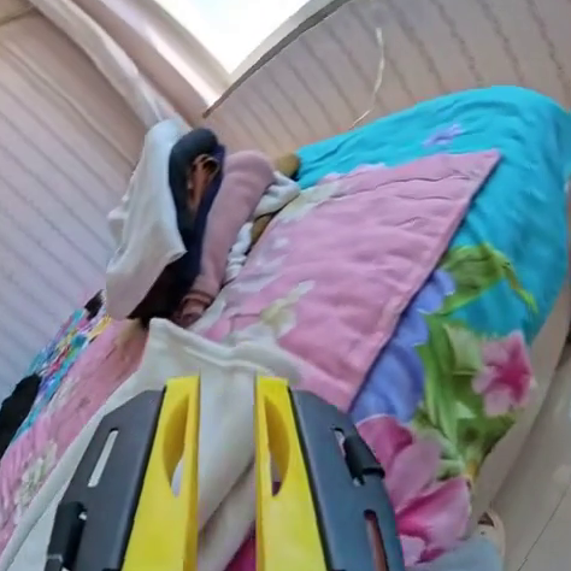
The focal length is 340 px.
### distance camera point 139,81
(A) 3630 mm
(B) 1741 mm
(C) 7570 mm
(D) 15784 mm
B

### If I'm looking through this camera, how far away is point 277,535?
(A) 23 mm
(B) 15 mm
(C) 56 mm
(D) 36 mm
C

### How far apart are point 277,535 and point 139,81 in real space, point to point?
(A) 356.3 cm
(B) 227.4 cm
B

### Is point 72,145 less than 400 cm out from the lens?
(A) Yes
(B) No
A

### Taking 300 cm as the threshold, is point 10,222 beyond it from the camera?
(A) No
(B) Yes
A

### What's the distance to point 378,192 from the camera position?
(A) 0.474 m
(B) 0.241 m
A

